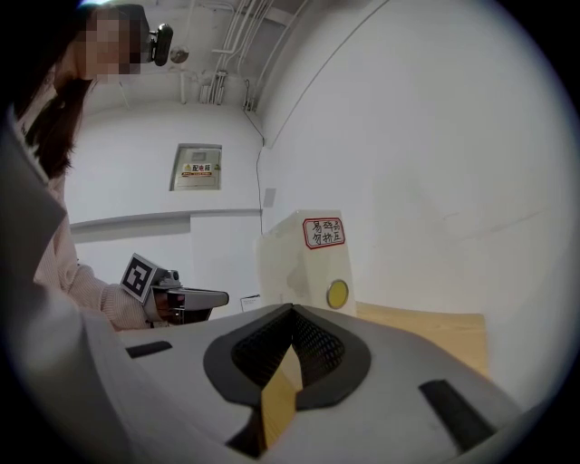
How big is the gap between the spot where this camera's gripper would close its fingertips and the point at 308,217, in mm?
73

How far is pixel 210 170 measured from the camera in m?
1.175

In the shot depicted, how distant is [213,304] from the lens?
175 mm

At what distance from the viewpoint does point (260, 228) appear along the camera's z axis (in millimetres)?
1264

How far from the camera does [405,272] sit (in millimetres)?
392

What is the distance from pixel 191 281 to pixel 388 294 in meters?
1.365

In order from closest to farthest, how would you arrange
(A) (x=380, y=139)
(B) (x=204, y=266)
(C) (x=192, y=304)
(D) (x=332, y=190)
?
(C) (x=192, y=304) < (A) (x=380, y=139) < (D) (x=332, y=190) < (B) (x=204, y=266)

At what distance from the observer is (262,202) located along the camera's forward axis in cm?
128.6

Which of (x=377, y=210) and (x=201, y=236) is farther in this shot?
(x=201, y=236)

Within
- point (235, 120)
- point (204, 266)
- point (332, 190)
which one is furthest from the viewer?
point (235, 120)

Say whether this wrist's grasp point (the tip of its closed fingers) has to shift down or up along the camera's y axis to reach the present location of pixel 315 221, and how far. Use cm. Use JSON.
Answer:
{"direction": "up", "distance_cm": 6.4}

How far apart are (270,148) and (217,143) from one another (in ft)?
1.957

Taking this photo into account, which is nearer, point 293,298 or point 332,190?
point 293,298

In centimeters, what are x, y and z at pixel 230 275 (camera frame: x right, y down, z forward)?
(-50.3, 35.2, 106.8)

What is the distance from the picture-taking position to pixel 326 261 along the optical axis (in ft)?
0.405

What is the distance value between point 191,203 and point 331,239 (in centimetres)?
128.9

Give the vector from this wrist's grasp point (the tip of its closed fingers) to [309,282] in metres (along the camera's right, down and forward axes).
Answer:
(0.023, -0.010, 0.008)

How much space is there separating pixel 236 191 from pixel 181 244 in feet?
2.286

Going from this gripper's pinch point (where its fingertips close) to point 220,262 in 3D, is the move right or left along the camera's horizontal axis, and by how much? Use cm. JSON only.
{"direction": "left", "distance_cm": 57.6}

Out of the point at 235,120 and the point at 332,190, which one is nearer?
the point at 332,190

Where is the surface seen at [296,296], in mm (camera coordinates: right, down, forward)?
(6, 67, 136)

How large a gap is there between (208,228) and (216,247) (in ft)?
0.578

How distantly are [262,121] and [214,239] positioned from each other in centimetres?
158.4

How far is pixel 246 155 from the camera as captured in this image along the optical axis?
4.417 feet

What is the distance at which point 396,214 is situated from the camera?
419mm

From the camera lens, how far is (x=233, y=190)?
1203 millimetres

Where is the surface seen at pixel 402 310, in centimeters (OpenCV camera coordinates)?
(40.8, 28.2, 37.7)
